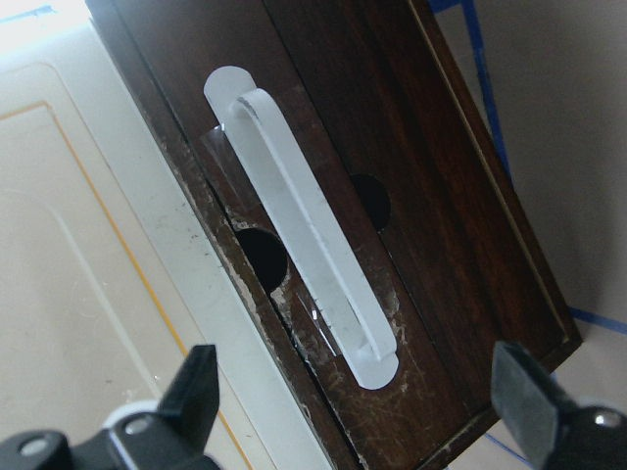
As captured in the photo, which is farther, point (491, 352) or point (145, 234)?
point (491, 352)

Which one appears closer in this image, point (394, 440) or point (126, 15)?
point (126, 15)

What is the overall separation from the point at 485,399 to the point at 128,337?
0.231m

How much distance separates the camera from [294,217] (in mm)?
249

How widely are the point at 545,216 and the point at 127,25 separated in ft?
0.949

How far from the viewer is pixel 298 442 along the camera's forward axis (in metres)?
0.265

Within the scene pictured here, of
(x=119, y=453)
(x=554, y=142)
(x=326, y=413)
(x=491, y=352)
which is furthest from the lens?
(x=491, y=352)

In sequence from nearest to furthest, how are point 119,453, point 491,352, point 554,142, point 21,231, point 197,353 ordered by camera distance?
point 119,453
point 197,353
point 21,231
point 554,142
point 491,352

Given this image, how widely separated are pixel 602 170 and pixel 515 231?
7.3cm

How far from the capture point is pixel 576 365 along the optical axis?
370 millimetres

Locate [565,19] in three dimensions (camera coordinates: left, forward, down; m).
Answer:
(-0.131, 0.245, -0.115)

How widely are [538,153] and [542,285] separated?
0.325 ft

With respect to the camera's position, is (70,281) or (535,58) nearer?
(70,281)

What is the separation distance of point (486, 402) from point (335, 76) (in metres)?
0.237

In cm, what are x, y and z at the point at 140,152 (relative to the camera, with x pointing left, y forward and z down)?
(9.7, 24.5, -4.3)

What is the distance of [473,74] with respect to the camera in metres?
0.311

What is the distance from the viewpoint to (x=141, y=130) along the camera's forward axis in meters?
0.245

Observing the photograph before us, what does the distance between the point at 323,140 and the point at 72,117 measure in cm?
13.6

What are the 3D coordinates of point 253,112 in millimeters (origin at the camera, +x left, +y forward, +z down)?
(34, 229, -61)

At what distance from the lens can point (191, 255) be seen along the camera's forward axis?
251 millimetres

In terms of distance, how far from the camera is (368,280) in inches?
11.10

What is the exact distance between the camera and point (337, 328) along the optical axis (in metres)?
0.265

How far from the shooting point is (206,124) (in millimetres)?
253
